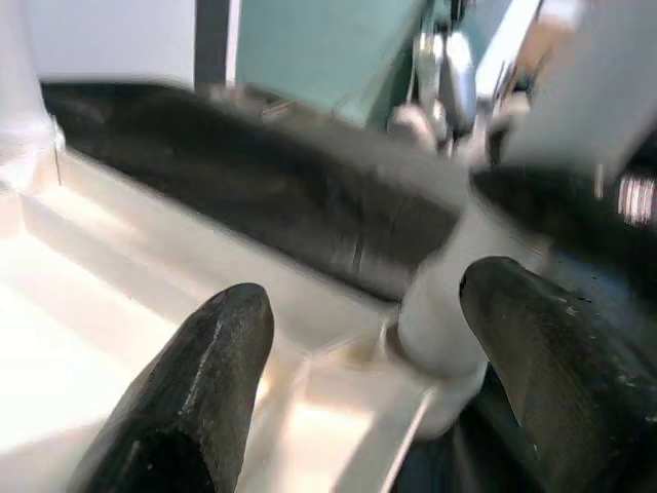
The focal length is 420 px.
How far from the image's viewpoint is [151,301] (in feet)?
0.69

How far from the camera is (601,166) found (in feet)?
0.43

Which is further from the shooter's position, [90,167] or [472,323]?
[90,167]

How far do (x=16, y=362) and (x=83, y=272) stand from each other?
0.06m

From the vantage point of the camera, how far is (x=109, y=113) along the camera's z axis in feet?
1.38

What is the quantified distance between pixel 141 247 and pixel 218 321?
187mm

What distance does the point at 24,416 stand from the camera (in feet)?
0.49

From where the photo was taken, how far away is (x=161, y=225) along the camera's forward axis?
0.801 ft

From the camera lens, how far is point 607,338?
0.06 metres

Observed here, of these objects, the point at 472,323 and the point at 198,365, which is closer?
the point at 198,365

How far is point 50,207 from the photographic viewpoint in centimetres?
24.6

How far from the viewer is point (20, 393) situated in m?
0.16

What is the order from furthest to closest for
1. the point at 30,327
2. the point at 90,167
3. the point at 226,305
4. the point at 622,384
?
the point at 90,167 > the point at 30,327 > the point at 226,305 > the point at 622,384

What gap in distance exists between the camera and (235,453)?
6.9cm

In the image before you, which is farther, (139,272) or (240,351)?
(139,272)

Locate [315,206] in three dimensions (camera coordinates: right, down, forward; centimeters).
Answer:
(-1.6, -3.4, 35.9)

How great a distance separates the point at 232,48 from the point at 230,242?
668mm

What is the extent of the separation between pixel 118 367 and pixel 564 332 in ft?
0.57

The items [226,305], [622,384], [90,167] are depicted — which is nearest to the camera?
[622,384]

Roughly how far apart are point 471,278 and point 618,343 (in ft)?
0.13

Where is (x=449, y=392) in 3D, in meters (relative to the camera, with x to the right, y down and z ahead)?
(0.052, 0.067, 0.187)

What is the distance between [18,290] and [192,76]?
24.70 inches

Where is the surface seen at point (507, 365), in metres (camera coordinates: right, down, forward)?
(0.034, 0.023, 0.080)
